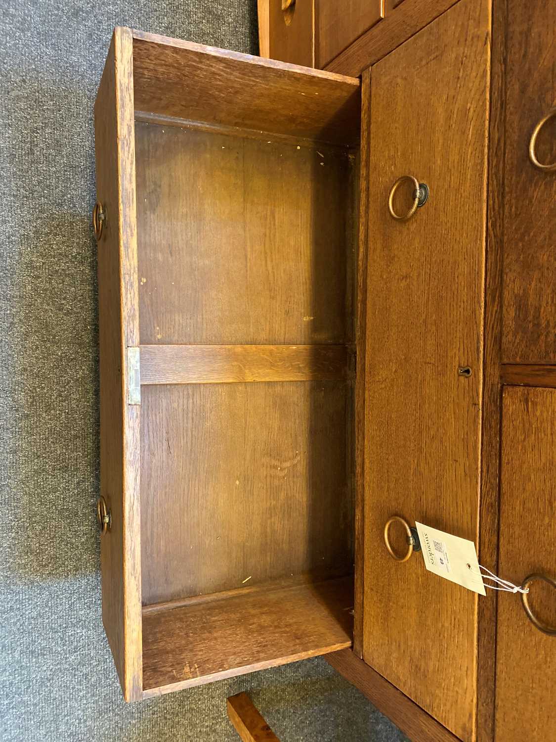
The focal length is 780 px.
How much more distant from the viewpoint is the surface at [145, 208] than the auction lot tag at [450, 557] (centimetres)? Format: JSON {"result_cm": 23.3}
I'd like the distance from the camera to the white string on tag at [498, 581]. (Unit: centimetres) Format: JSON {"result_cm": 75.3}
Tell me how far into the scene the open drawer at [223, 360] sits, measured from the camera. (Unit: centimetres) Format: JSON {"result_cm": 107.1}
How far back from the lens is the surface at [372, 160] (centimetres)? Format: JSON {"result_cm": 90.9}
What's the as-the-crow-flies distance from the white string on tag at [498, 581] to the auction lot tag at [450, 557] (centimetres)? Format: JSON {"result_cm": 6.0}
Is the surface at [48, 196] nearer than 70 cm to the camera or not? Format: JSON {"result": false}
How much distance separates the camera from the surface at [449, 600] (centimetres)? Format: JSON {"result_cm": 80.9}
